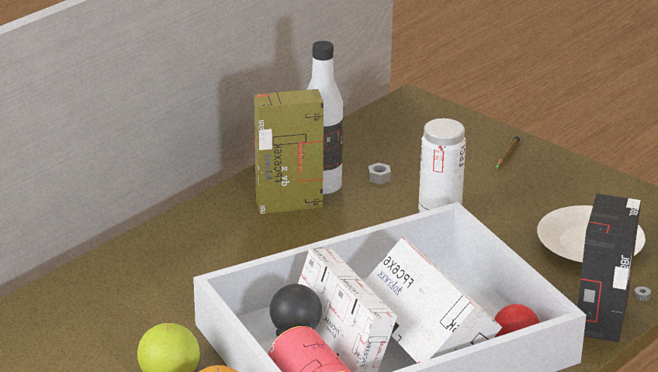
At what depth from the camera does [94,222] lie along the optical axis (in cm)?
227.7

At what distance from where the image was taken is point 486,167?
7.967ft

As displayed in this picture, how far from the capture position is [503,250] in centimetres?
209.4

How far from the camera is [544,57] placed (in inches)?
166.14

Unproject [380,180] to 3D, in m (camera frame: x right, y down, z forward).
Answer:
(0.077, -0.008, 2.377)

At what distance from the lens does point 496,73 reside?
414.0 cm

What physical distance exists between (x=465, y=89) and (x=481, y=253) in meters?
1.948

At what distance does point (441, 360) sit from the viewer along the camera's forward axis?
1.890m

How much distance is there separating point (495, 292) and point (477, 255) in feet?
0.191

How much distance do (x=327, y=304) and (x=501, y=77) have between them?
7.245 ft

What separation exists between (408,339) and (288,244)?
1.121 ft

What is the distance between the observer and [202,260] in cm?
220.2

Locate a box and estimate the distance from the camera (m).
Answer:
(607, 265), 1.994 m

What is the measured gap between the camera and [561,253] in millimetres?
2200

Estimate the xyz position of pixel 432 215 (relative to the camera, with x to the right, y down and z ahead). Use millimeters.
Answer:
(142, 40, 2169)

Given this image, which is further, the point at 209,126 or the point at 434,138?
the point at 209,126

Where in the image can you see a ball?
(295, 308)

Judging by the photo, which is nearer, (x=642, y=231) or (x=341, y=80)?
(x=642, y=231)

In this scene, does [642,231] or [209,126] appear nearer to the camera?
[642,231]
